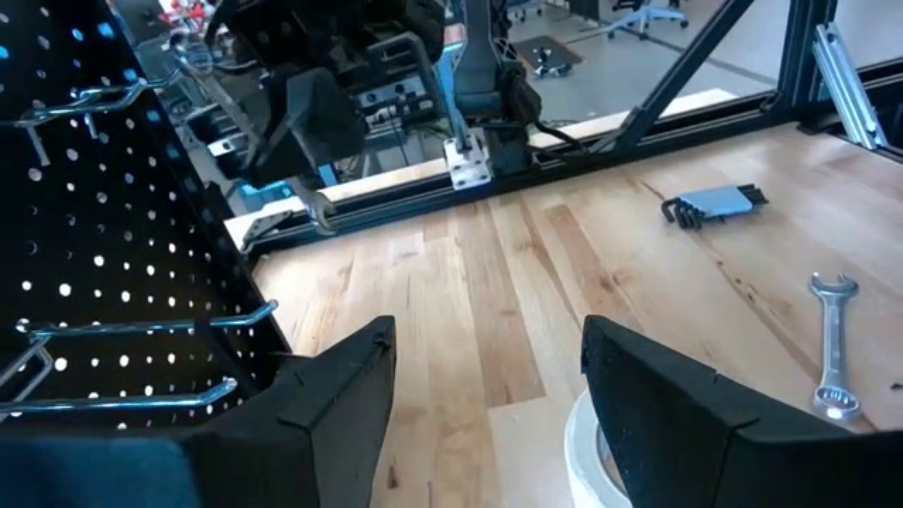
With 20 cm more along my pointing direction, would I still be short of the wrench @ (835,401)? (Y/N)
N.

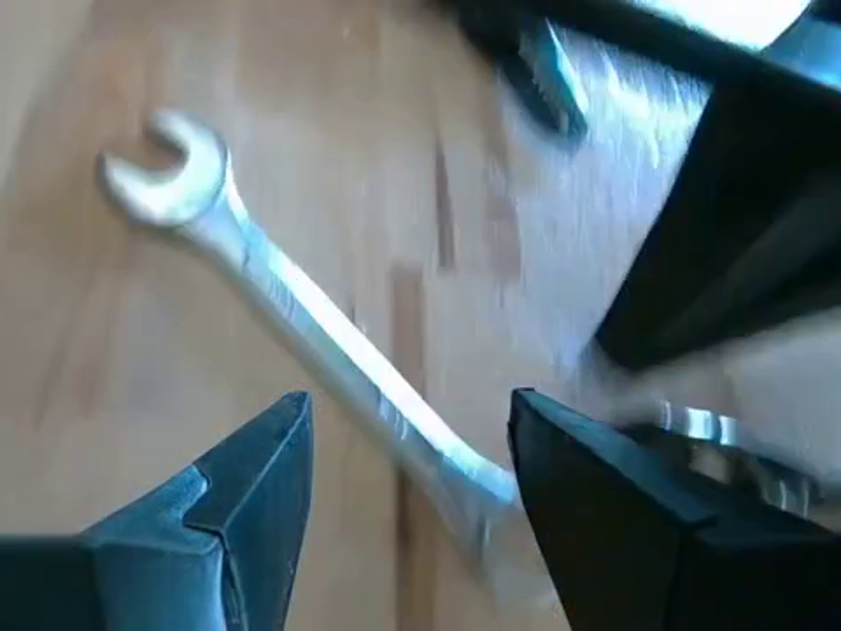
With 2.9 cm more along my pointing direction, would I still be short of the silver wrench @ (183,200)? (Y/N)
Y.

